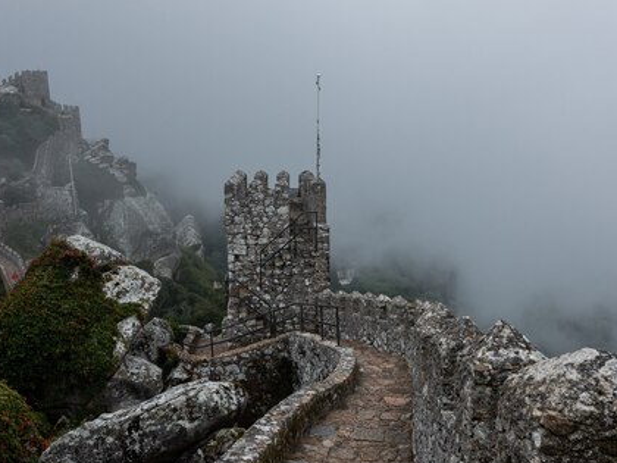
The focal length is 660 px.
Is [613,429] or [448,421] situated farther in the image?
[448,421]

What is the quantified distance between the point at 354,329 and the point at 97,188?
164 ft

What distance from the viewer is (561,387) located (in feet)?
7.59

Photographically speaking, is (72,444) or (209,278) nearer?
(72,444)

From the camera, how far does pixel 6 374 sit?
43.2 ft

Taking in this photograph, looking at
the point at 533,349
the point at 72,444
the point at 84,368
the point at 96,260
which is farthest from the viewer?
the point at 96,260

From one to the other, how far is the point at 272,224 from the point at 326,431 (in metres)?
11.1

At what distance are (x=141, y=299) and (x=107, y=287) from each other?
0.83m

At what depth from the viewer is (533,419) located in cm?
233

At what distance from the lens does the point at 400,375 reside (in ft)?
37.6

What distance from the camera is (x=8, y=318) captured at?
1369 centimetres

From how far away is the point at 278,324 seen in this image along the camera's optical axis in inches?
726

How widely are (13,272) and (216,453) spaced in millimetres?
30176

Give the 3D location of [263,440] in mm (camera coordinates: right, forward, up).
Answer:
(-458, 6686, -2130)

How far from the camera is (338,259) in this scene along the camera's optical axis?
55453mm

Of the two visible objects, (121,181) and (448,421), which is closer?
(448,421)

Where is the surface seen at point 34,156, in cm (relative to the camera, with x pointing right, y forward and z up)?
(-2522, 6074, 688)

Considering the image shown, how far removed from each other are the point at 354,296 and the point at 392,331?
2.67 metres

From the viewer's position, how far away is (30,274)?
49.5ft

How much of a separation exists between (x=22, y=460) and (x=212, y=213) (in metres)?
62.6

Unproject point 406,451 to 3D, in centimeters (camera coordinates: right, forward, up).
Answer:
(110, 738, -248)

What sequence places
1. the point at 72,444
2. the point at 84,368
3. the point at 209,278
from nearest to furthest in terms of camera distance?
the point at 72,444
the point at 84,368
the point at 209,278

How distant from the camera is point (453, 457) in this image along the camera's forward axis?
4.08m
